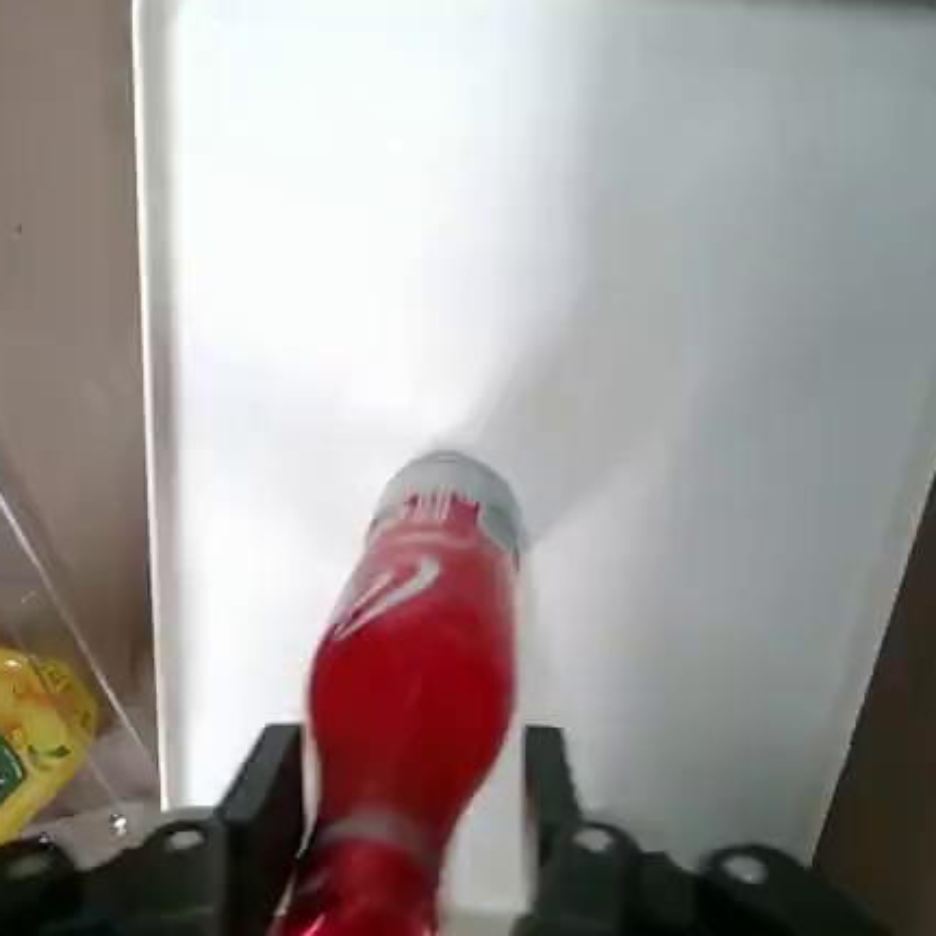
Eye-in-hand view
(1) By how much, and which way, is the white tray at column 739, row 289 off to the side of the gripper? Use centimeters. Use a full sentence.
Solution: The arm's lateral step to align the jaws with the white tray is 9.5 centimetres right.
(2) In the gripper's frame of reference, is the red cola bottle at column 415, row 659 up or down from the jaws' axis, and how much? Use centimeters. Use a full sentence.
Solution: Relative to where the jaws point in the wrist view, the red cola bottle is 1.5 centimetres up.
(3) Say the depth of the red cola bottle. Use centimeters. Use a full sentence.
Solution: The distance from the camera to the red cola bottle is 17.2 centimetres.
(4) How deep is the white tray relative to the fingertips, in the gripper's pointing direction? Use centimeters. Use a full sentence.
Solution: Along the gripper's pointing direction, the white tray lies ahead of the fingertips by 12.7 centimetres.
